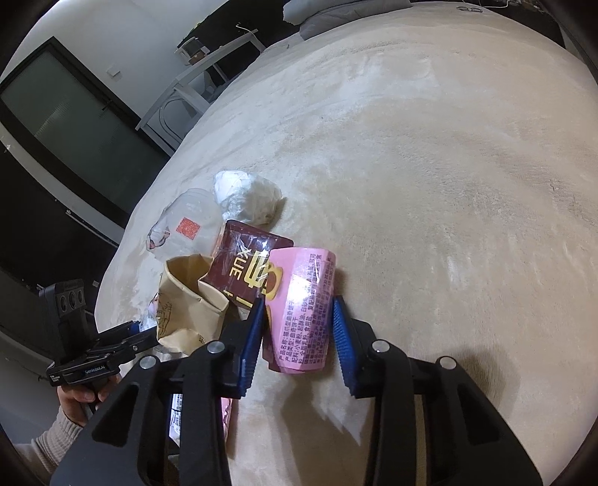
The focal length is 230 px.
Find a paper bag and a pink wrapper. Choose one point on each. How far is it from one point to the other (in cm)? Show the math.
Paper bag: at (190, 316), depth: about 14.9 cm
Pink wrapper: at (299, 280), depth: about 10.9 cm
Difference across the image: about 8.5 cm
Depth difference = 14.9 - 10.9 = 4.0 cm
Total distance = sqrt(difference across the image^2 + depth difference^2) = sqrt(8.5^2 + 4.0^2) = 9.4 cm
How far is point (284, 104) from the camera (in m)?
0.323
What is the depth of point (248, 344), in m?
0.082
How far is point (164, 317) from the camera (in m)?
0.147
